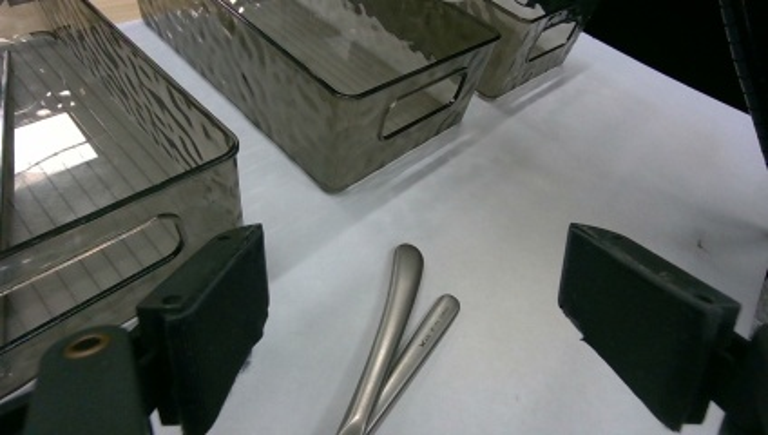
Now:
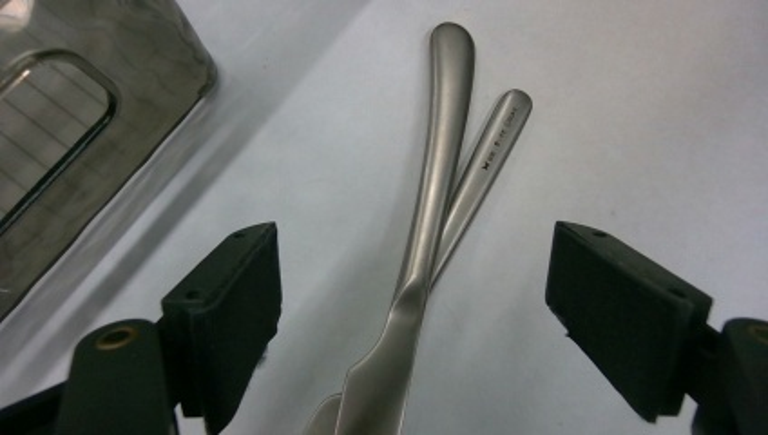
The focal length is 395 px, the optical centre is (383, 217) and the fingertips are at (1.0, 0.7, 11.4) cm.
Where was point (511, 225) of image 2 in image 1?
[438, 394]
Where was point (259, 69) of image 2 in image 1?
[274, 249]
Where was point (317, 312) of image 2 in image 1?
out of view
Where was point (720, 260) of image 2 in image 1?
out of view
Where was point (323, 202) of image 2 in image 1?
[296, 350]
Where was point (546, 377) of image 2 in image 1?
out of view
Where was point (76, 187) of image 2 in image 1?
[118, 302]
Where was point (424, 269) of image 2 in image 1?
[365, 415]
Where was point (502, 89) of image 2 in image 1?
[440, 293]
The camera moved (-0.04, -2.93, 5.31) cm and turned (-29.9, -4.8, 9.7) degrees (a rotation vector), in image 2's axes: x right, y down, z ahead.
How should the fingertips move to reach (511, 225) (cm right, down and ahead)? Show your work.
Same point in image 1: (438, 394)
Lens distortion: small
Without the rotation = (438, 394) rotated by (29.9, 4.8, -9.7) degrees = (477, 165)
Shift in y = 165 - 225 = -60 px
Pixels from centre = 165 - 217 = -52 px
Depth = (focal length × move down - pixels from centre × move ahead) / shift = (395 × (-2.93) - (-52) × 5.31) / (-60) = (-1157.35 - (-276.12)) / (-60) = -881.23 / (-60) = 14.7 cm
Right of the camera = (x - centre x) × depth / focal length = (511 - 383) × 14.7 / 395 = 4.8 cm
Down from the camera = (y - centre y) × depth / focal length = (225 - 217) × 14.7 / 395 = 0.3 cm
Offset = (right, down, depth) - fingertips = (4.8, 0.3, 14.7) - (1.0, 0.7, 11.4) = (3.8, -0.4, 3.3) cm
Is that point where the fingertips would close? no
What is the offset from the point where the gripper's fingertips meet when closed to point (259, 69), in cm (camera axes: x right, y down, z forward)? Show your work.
Same point in image 1: (274, 249)
Lens distortion: small
Without the rotation = (274, 249) rotated by (29.9, 4.8, -9.7) degrees = (290, 51)
Shift in x = 290 - 259 = 31 px
Pixels from centre = 290 - 383 = -93 px
Depth = (focal length × move right - pixels from centre × move ahead) / shift = (395 × (-0.04) - (-93) × 5.31) / 31 = (-15.8 - (-493.83)) / 31 = 478.03 / 31 = 15.4 cm
Right of the camera = (x - centre x) × depth / focal length = (259 - 383) × 15.4 / 395 = -4.8 cm
Down from the camera = (y - centre y) × depth / focal length = (69 - 217) × 15.4 / 395 = -5.8 cm
Offset = (right, down, depth) - fingertips = (-4.8, -5.8, 15.4) - (1.0, 0.7, 11.4) = (-5.8, -6.5, 4.0) cm
Is that point where the fingertips would close? no
